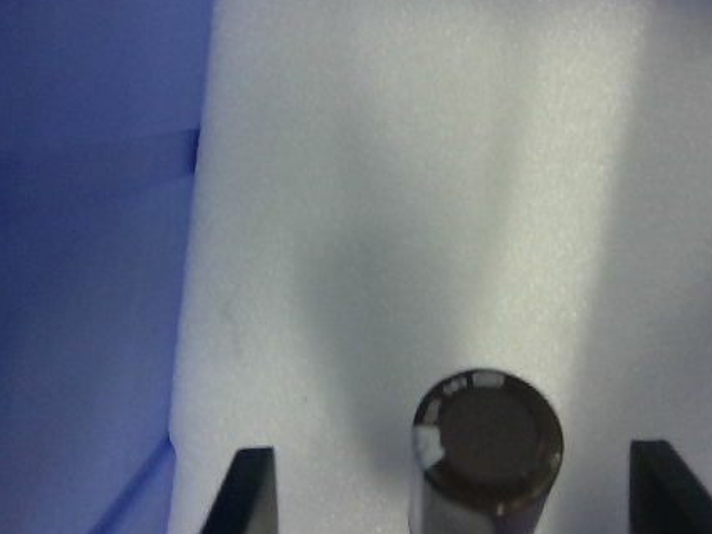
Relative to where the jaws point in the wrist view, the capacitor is 0.4 inches up.
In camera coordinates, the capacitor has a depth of 6.2 inches.
